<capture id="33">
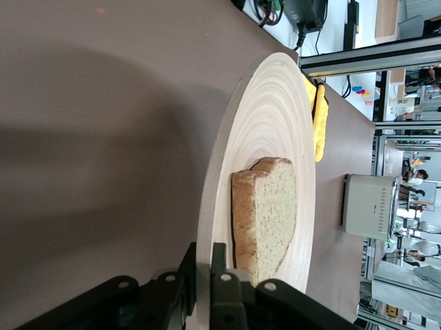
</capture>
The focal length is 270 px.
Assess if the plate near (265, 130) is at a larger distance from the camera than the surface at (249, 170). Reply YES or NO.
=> YES.
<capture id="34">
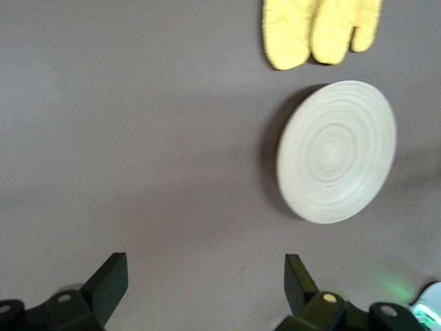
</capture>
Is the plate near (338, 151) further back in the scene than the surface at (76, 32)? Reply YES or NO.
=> YES.
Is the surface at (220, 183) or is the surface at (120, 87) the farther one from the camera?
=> The surface at (220, 183).
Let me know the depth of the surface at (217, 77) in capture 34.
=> 18.2 in.
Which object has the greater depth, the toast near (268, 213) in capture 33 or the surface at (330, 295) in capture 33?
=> The surface at (330, 295) in capture 33.
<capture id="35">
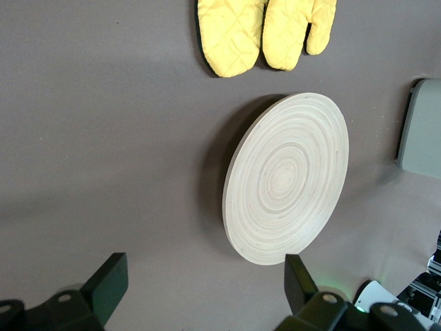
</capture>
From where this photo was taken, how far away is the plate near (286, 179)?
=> 18.5 in.
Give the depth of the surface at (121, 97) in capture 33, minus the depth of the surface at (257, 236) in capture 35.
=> -7.1 in.
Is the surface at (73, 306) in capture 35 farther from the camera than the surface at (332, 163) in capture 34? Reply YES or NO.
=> NO.
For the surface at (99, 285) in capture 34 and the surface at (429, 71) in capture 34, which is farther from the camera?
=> The surface at (429, 71) in capture 34.
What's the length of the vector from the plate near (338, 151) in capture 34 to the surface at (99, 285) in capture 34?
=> 21.8 in.
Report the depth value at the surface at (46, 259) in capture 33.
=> 8.8 in.
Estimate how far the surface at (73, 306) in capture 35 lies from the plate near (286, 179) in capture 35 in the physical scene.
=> 16.1 in.
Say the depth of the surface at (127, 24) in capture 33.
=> 10.6 in.
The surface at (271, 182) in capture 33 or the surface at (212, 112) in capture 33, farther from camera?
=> The surface at (212, 112) in capture 33.
